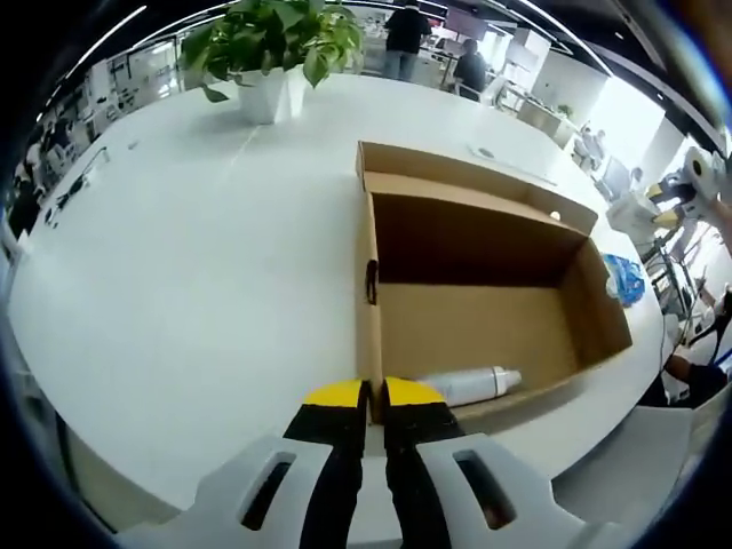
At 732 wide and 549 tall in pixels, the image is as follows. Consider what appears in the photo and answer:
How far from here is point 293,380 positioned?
173mm

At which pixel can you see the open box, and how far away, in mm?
[469,320], 224 mm

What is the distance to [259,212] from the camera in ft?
0.852

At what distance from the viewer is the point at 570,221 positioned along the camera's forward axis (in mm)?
258

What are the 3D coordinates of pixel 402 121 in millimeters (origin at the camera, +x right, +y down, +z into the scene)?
(62, -343, 473)

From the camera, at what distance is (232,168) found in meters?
0.301

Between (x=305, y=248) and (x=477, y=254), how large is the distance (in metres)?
0.178

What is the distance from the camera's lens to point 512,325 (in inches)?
9.02

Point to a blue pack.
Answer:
(623,278)

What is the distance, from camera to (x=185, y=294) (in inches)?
7.46

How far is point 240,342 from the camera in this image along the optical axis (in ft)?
0.589

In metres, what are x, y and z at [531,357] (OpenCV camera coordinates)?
(0.170, 0.093, 0.210)

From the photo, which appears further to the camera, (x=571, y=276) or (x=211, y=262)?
(x=571, y=276)

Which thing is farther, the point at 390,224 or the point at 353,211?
the point at 353,211

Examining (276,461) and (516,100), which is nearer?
(276,461)

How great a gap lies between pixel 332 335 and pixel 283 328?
4.3 centimetres

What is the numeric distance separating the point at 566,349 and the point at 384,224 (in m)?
0.272

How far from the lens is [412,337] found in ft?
0.673

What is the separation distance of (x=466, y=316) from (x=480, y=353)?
0.135 feet
